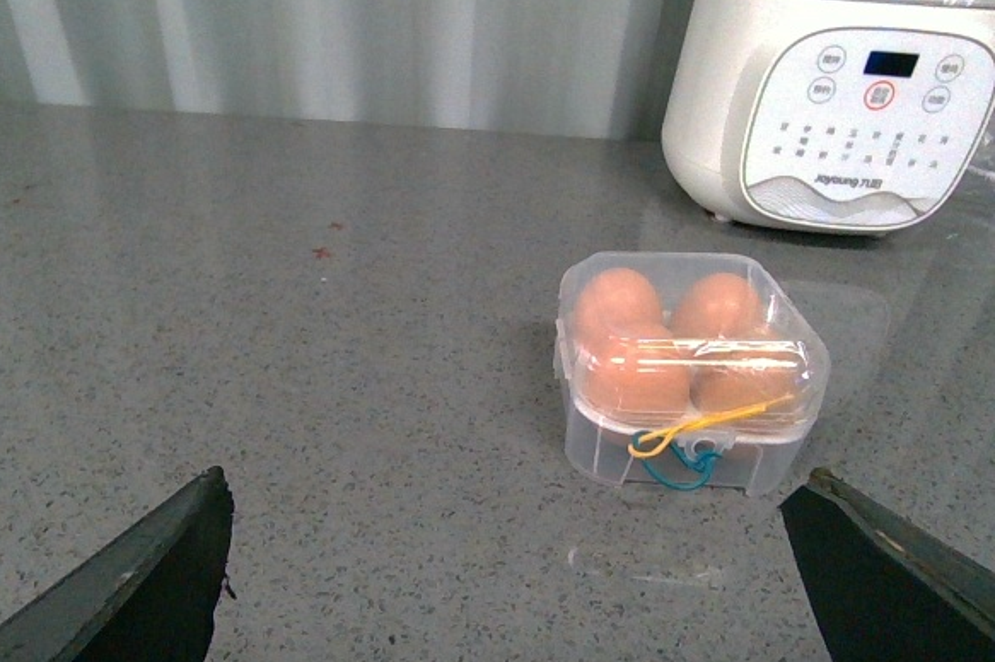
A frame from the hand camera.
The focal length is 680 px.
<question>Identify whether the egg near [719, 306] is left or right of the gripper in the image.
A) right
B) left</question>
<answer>A</answer>
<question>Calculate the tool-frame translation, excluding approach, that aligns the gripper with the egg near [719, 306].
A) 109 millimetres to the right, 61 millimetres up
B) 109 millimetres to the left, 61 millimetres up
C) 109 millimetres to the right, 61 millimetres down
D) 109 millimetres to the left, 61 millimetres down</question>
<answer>C</answer>
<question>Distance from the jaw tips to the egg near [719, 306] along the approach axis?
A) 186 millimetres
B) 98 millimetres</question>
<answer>A</answer>
